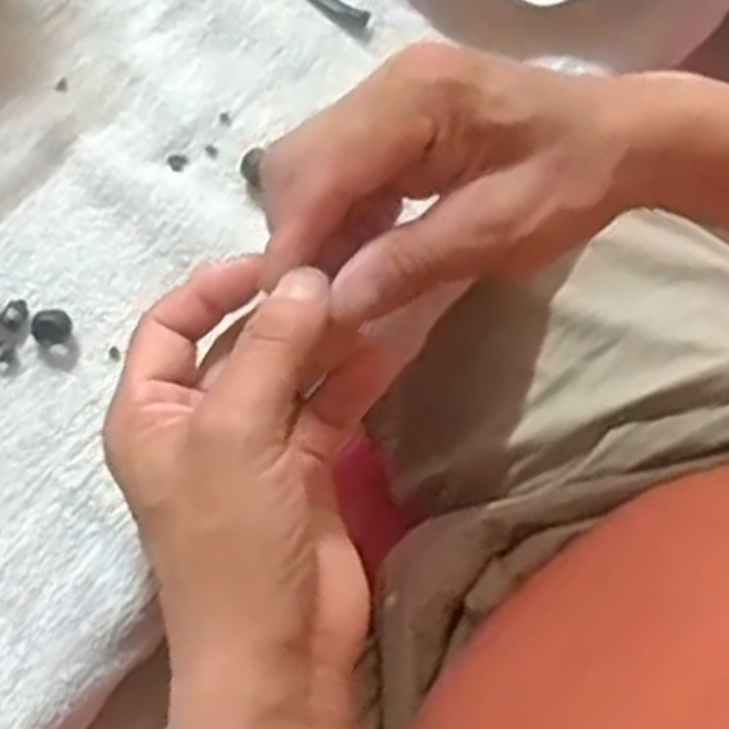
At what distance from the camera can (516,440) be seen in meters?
0.49

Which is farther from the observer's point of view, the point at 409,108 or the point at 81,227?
the point at 81,227

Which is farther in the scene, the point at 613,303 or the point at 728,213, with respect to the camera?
the point at 613,303

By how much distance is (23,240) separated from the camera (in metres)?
0.42

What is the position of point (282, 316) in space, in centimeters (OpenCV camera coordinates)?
(-2.5, -1.4, 31.6)

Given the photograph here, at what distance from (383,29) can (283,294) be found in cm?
19.4

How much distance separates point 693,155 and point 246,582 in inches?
7.70

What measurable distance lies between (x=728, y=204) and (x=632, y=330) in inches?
4.87

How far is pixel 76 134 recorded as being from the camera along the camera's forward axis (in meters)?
0.44

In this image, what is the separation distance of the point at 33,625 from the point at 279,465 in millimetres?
126

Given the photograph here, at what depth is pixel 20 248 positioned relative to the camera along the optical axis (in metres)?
0.41

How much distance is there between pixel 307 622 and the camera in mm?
304

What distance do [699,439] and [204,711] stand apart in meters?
0.28

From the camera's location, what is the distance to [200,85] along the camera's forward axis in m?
0.45

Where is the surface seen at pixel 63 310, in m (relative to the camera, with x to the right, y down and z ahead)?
(-0.117, -0.021, 0.402)

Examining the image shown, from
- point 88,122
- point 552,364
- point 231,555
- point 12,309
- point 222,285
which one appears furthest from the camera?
point 552,364

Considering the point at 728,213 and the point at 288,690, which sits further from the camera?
the point at 728,213

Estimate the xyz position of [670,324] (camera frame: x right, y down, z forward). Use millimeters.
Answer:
(132, -18, 497)

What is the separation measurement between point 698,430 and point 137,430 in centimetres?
26.5

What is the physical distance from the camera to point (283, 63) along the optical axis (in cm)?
46.2

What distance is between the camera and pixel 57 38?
453mm

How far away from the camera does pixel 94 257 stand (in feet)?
1.37

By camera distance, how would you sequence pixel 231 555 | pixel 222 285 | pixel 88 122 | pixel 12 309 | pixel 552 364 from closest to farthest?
pixel 231 555, pixel 222 285, pixel 12 309, pixel 88 122, pixel 552 364
